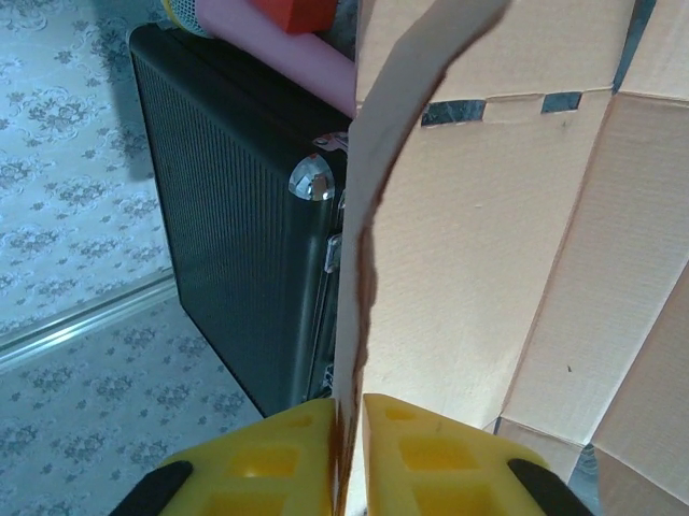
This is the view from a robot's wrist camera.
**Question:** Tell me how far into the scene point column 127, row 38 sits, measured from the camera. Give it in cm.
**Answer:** 27.2 cm.

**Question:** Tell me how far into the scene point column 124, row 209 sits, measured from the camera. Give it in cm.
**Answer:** 56.4 cm.

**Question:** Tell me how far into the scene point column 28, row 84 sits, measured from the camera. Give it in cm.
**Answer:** 37.1 cm.

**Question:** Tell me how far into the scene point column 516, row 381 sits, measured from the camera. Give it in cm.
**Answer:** 18.8 cm.

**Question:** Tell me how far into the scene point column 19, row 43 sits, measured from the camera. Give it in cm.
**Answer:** 34.4 cm.

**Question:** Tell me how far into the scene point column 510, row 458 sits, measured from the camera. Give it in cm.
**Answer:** 6.4 cm.

